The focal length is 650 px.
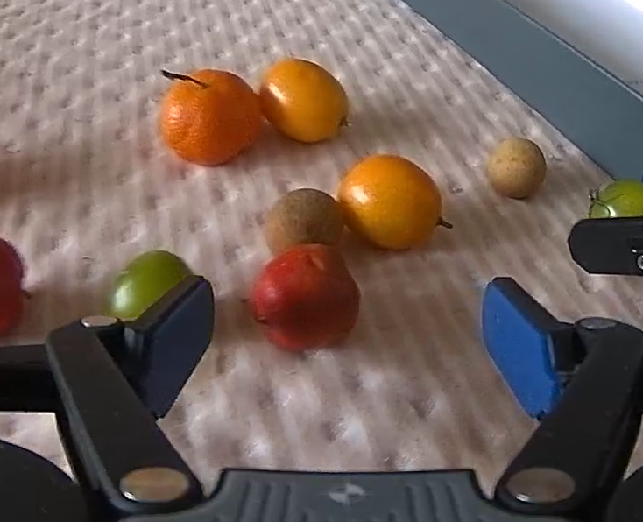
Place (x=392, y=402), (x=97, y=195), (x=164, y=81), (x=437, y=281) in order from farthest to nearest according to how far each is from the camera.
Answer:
(x=164, y=81) > (x=97, y=195) > (x=437, y=281) > (x=392, y=402)

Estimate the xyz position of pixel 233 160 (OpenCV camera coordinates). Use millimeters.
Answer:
(-35, -39, 256)

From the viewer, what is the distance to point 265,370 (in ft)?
0.617

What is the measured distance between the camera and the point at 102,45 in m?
0.316

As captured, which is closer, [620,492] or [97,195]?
[620,492]

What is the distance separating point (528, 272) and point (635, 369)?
136 mm

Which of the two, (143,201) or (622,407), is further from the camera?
(143,201)

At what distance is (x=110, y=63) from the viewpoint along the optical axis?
0.303 m

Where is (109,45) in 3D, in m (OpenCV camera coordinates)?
(-0.112, -0.109, 0.316)

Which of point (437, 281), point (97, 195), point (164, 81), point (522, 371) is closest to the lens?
point (522, 371)

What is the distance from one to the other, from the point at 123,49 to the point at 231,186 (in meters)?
0.124

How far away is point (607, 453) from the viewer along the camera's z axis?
69 millimetres

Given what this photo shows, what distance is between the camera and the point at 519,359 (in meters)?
0.121

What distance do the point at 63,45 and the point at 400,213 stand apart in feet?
0.707

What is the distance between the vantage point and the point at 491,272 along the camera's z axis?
22.0cm

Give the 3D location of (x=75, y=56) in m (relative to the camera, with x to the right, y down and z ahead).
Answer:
(-0.127, -0.100, 0.306)

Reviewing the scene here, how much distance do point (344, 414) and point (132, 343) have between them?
0.081 metres

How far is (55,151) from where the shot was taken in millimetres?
252

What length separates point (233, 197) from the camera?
24.1cm

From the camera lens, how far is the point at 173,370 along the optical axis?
0.123 meters

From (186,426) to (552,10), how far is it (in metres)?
0.336

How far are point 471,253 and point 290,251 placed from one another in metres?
0.072

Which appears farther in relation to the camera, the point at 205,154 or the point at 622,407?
the point at 205,154
